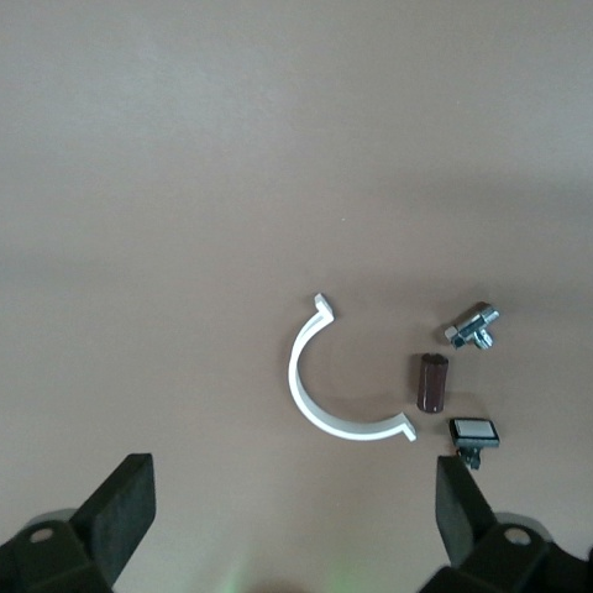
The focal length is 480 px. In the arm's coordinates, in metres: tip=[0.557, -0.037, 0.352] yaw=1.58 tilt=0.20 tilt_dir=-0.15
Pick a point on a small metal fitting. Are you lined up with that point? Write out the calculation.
Small metal fitting: at (467, 328)
Spot straight below the gripper: (325, 265)
Offset right in the picture ≈ 0.149 m
Offset up in the picture ≈ -0.066 m
Picture right, in the arm's axes = (cos(yaw), sin(yaw)) = (cos(1.58), sin(1.58)) = (-0.009, 1.000)
Picture up, in the arm's axes = (-sin(yaw), cos(yaw)) = (-1.000, -0.009)
Move = offset right × picture right + offset up × picture up = 0.149 × (-0.009, 1.000) + (-0.066) × (-1.000, -0.009) = (0.065, 0.150) m
New position = tip + move = (0.557, -0.037) + (0.065, 0.150) = (0.622, 0.113) m
Length of the move = √(0.065² + 0.150²) = 0.163 m
Lined up (within 0.02 m)? 0.163 ≥ 0.02, so no
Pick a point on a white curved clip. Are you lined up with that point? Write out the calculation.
White curved clip: at (355, 431)
Spot straight below the gripper: (325, 265)
Offset right in the picture ≈ 0.030 m
Offset up in the picture ≈ -0.193 m
Picture right, in the arm's axes = (cos(yaw), sin(yaw)) = (cos(1.58), sin(1.58)) = (-0.009, 1.000)
Picture up, in the arm's axes = (-sin(yaw), cos(yaw)) = (-1.000, -0.009)
Move = offset right × picture right + offset up × picture up = 0.030 × (-0.009, 1.000) + (-0.193) × (-1.000, -0.009) = (0.193, 0.032) m
New position = tip + move = (0.557, -0.037) + (0.193, 0.032) = (0.750, -0.005) m
Length of the move = √(0.193² + 0.032²) = 0.196 m
Lined up (within 0.02 m)? 0.196 ≥ 0.02, so no
